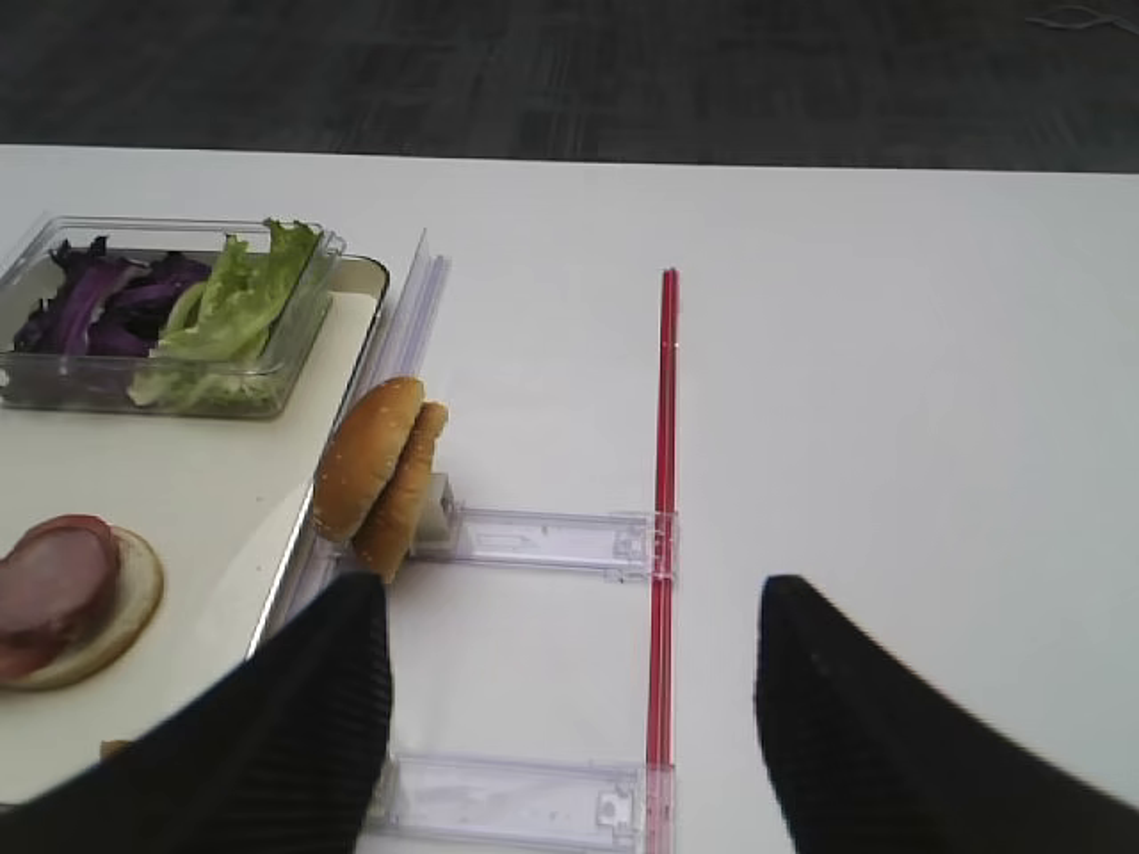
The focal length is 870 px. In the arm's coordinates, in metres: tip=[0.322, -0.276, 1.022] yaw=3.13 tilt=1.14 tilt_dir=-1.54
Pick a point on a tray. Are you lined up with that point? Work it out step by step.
Tray: at (219, 502)
Going straight down, the gripper lands: below the picture
Error right in the picture: about -0.212 m
Error up in the picture: about 0.229 m
Picture right, in the arm's axes = (cos(yaw), sin(yaw)) = (cos(3.13), sin(3.13)) = (-1.000, 0.012)
Picture up, in the arm's axes = (-sin(yaw), cos(yaw)) = (-0.012, -1.000)
Move = error right * picture right + error up * picture up = -0.212 * (-1.000, 0.012) + 0.229 * (-0.012, -1.000) = (0.209, -0.232) m
Target = tip + move = (0.322, -0.276) + (0.209, -0.232) = (0.531, -0.508) m
Length of the move = sqrt(0.209^2 + (-0.232)^2) = 0.312 m
Lined up (within 0.02 m)? 0.312 >= 0.02, so no
